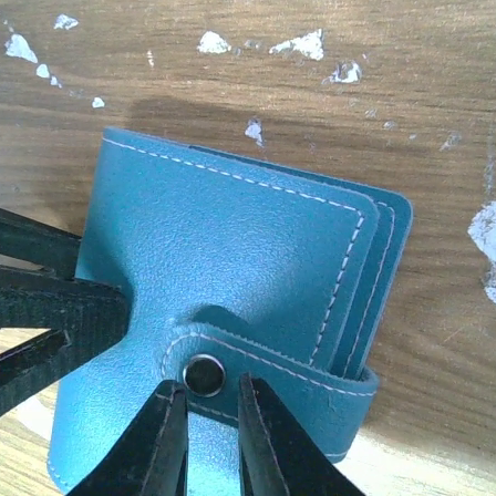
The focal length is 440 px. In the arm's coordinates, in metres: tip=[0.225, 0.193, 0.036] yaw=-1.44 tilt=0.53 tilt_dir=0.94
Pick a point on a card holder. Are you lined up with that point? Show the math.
Card holder: at (251, 264)
Spot straight below the gripper: (215, 400)
Offset right in the image: about 0.007 m
Offset up in the image: about 0.030 m
Image right, in the arm's axes = (cos(yaw), sin(yaw)) = (cos(-1.44), sin(-1.44)) = (0.130, -0.991)
Image up, in the arm's axes = (-sin(yaw), cos(yaw)) = (0.991, 0.130)
Move = offset right * image right + offset up * image up = 0.007 * (0.130, -0.991) + 0.030 * (0.991, 0.130) = (0.031, -0.003) m
Target = tip + move = (0.225, 0.193) + (0.031, -0.003) = (0.256, 0.190) m
Distance to move = sqrt(0.031^2 + (-0.003)^2) = 0.031 m
Lined up (within 0.02 m)? 0.031 >= 0.02, so no
